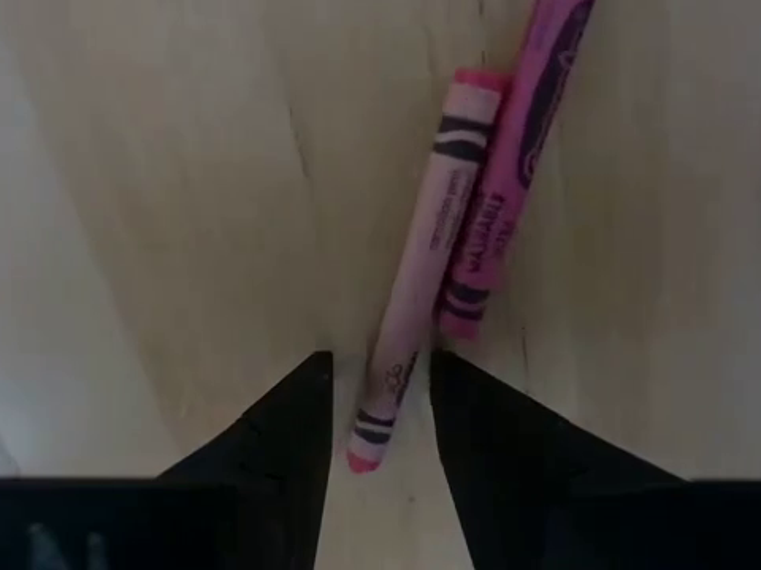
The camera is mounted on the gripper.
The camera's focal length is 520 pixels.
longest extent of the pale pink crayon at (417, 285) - 3.5 inches
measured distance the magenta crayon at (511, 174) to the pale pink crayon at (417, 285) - 1.1 inches
